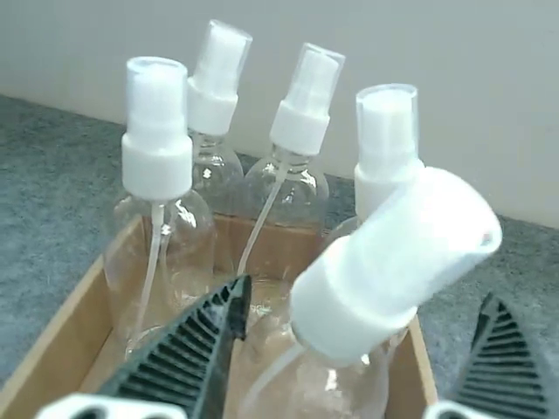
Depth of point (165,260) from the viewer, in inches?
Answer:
6.1 inches.
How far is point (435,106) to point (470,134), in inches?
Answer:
Best guess: 1.6 inches.
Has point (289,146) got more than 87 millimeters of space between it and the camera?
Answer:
Yes.
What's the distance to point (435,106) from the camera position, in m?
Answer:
0.353 meters.
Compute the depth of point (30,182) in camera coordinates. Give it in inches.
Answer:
12.6 inches from the camera.
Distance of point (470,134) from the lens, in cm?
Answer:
Its depth is about 35.8 centimeters.
